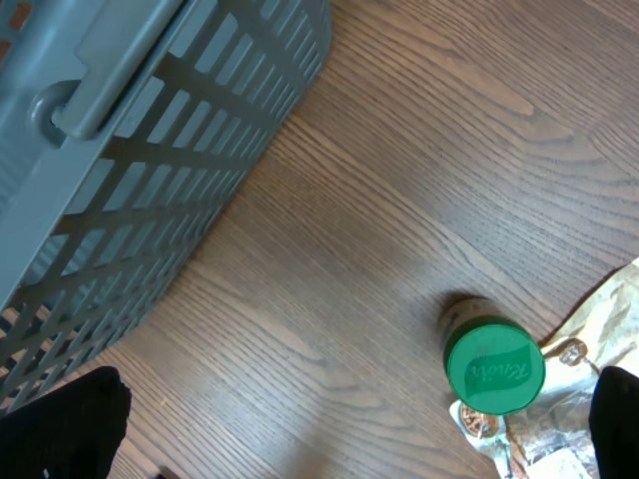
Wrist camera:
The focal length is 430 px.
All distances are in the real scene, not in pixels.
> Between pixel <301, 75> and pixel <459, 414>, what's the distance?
31.8 cm
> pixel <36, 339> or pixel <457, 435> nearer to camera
pixel <36, 339>
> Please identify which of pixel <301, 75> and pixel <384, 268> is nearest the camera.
pixel <301, 75>
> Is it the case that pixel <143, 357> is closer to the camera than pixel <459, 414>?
no
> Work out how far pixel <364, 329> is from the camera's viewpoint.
39.5 cm
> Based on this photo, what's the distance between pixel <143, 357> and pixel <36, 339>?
24.4 cm
